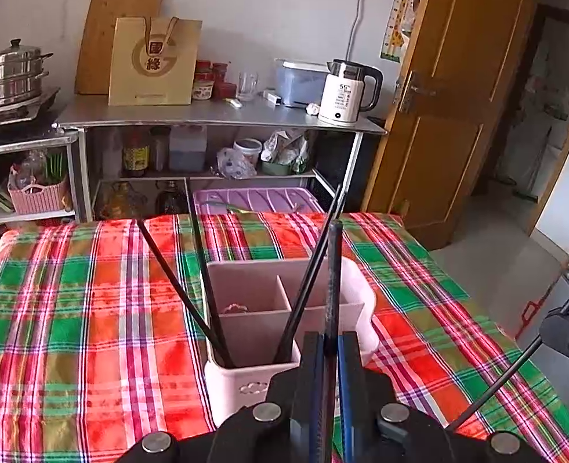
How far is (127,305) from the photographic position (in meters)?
0.430

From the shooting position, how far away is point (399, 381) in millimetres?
386

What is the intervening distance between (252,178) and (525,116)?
305.3cm

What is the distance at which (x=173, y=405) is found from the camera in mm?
325

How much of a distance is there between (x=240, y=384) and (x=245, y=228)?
37.5cm

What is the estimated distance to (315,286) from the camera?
35.7 centimetres

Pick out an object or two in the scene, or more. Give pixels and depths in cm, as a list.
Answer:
- pink plastic utensil basket [245, 386]: 27.5 cm
- plaid tablecloth [65, 366]: 33.0 cm
- tan paper bag [155, 64]: 110.6 cm
- white kettle [346, 101]: 122.8 cm

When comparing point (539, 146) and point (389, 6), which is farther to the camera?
point (539, 146)

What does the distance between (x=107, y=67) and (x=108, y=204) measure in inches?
22.52

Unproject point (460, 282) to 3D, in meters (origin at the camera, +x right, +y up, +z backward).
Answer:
(0.996, -0.287, -1.837)

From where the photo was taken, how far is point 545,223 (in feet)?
7.893

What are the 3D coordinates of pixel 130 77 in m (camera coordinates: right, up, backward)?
(-0.555, 0.538, -1.093)

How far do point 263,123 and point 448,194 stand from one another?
1.173 m

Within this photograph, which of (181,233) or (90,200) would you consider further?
(90,200)

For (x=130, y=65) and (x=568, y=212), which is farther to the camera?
(x=568, y=212)

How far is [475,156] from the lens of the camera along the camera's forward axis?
1729 mm

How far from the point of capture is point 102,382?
0.329 meters

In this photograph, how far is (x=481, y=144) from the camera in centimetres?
170.4
